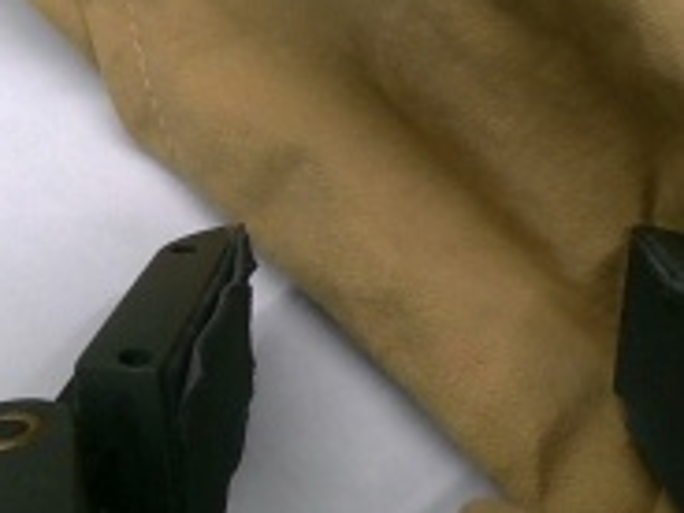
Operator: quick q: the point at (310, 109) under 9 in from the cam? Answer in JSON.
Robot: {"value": true}
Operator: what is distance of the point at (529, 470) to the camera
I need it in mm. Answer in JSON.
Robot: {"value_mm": 92}
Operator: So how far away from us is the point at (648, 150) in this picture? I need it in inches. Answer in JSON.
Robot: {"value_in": 3.7}
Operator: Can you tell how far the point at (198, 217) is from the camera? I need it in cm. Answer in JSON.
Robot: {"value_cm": 10.5}
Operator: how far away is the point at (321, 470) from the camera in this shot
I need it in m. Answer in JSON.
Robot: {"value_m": 0.104}
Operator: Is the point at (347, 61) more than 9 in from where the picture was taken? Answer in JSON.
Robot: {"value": false}
